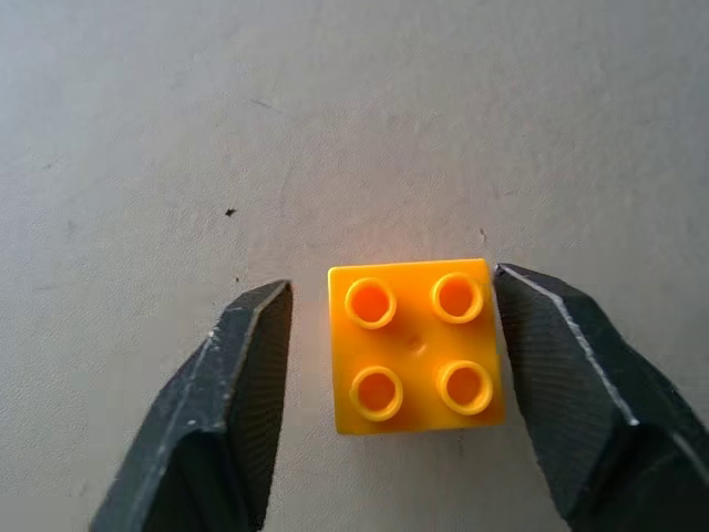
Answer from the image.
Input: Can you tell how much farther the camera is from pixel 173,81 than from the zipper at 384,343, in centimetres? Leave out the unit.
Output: zipper not visible
